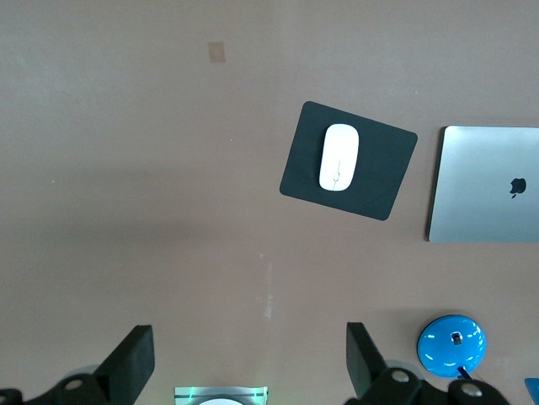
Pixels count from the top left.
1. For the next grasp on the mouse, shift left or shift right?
right
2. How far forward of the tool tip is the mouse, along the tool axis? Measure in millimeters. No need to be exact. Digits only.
383
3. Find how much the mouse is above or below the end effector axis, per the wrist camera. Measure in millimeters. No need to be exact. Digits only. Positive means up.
+135
